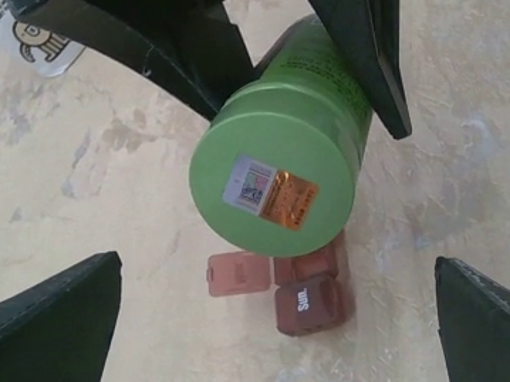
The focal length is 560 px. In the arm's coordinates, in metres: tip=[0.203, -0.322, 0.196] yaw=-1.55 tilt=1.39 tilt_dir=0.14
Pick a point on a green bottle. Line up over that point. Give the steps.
Green bottle: pixel (277, 158)
Where the gripper would land: (472, 378)
Gap right in the image ≈ 0.005 m, after correcting for the viewing angle (in raw pixels, the point is left of the landing spot)
Gap up in the image ≈ 0.031 m
Image right, in the arm's axes = (cos(yaw), sin(yaw)) = (cos(-1.55), sin(-1.55)) = (0.021, -1.000)
Image up, in the arm's axes = (-sin(yaw), cos(yaw)) = (1.000, 0.021)
Move = gap right · image right + gap up · image up = 0.005 · (0.021, -1.000) + 0.031 · (1.000, 0.021) = (0.031, -0.004) m
Target = tip + move = (0.203, -0.322) + (0.031, -0.004) = (0.234, -0.326) m
Length of the move = √(0.031² + (-0.004)²) = 0.031 m
Lined up to begin with (within 0.02 m)? 0.031 ≥ 0.02, so no
